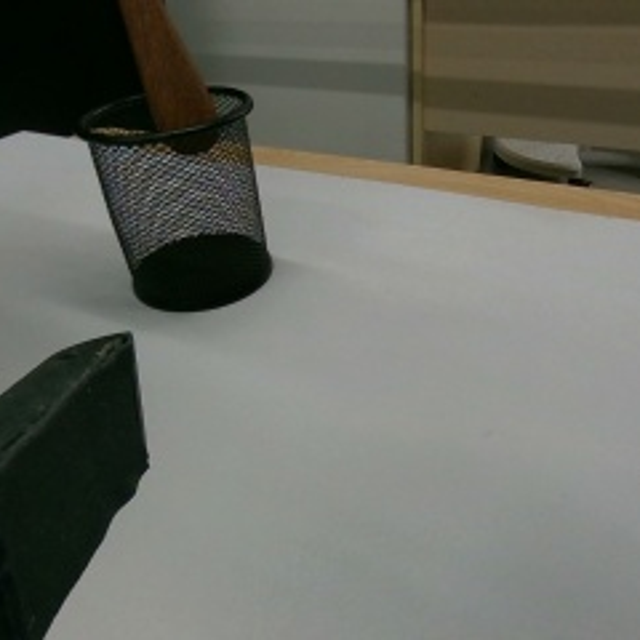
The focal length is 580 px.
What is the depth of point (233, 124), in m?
0.28
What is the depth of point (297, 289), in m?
0.33
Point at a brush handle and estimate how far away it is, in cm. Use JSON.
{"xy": [166, 65], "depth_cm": 29.9}
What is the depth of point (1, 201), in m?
0.47
